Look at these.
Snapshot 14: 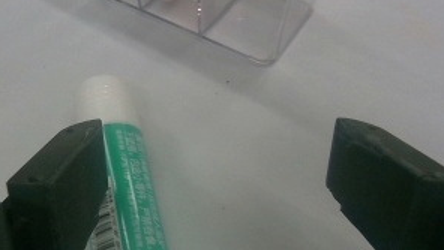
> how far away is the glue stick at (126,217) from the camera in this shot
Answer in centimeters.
9.9 cm
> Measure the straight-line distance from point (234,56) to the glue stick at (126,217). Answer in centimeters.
10.7 cm
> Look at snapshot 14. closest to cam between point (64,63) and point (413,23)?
point (64,63)
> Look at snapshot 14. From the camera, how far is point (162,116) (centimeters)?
15.2 cm
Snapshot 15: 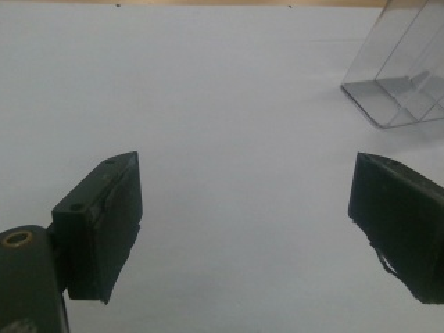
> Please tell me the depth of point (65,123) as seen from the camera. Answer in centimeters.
18.4 cm
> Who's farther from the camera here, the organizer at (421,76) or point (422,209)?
the organizer at (421,76)
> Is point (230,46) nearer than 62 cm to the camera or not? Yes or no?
yes
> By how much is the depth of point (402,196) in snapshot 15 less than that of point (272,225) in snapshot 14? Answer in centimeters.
4.6 cm
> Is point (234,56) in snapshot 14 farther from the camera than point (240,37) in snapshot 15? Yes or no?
no
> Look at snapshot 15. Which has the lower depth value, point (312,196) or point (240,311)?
point (240,311)
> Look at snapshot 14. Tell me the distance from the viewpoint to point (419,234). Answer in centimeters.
7.4 cm
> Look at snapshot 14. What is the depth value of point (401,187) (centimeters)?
7.5 cm
